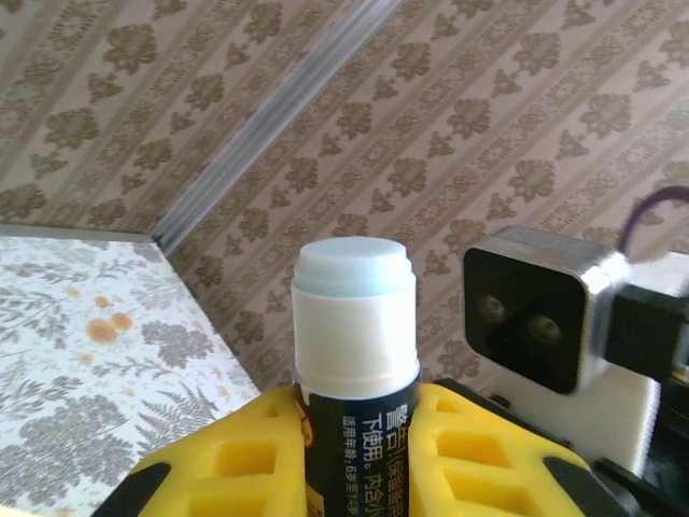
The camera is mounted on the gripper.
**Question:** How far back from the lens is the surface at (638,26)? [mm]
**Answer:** It's about 598 mm away.

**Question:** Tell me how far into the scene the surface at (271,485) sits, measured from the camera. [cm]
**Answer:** The depth is 5.9 cm.

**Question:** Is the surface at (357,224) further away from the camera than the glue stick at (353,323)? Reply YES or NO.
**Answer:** YES

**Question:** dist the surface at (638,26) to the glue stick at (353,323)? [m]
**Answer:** Approximately 0.756 m.

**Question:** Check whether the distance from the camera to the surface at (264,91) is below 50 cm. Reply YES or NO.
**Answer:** NO

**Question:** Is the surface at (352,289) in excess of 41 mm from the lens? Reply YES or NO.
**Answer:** YES

